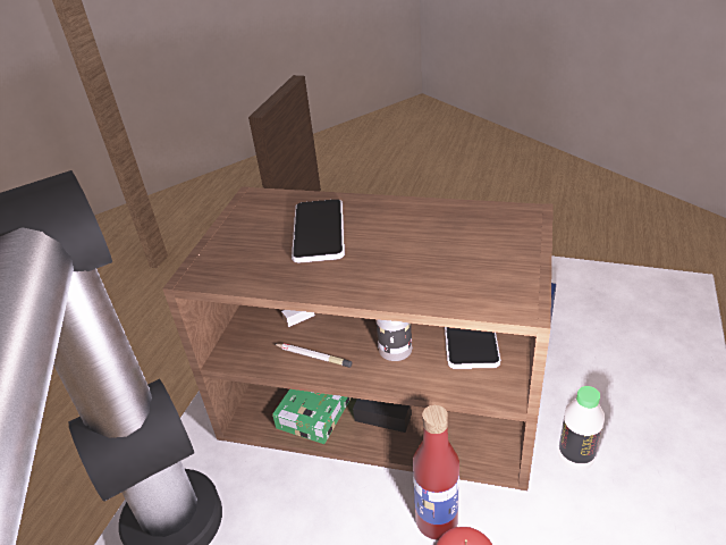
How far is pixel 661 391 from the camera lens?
103.2cm

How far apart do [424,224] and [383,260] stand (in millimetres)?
103

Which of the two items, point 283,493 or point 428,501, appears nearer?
point 428,501

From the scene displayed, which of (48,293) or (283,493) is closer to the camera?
(48,293)

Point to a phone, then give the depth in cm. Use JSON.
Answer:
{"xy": [318, 231], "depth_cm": 89.6}

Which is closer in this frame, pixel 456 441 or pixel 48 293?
pixel 48 293

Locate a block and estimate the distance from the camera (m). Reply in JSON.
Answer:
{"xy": [382, 414], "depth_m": 0.982}

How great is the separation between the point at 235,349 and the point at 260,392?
0.162 meters

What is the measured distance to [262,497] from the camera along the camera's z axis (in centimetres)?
93.5

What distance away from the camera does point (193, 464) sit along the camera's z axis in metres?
0.993

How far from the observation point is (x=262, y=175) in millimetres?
2904

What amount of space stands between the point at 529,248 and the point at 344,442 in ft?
1.387

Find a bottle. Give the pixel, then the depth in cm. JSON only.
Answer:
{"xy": [581, 429], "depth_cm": 87.5}

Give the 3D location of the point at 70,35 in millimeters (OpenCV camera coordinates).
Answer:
(-1103, -893, 2341)

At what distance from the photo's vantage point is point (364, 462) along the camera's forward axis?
96.5cm

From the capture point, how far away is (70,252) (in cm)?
63.3

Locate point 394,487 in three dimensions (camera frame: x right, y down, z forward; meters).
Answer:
(0.047, 0.323, 0.931)

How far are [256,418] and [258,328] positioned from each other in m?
0.165

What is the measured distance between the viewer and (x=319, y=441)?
38.80 inches

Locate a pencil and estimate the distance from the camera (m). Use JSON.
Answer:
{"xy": [315, 354], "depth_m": 0.915}

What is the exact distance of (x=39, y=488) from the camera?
6.774 ft
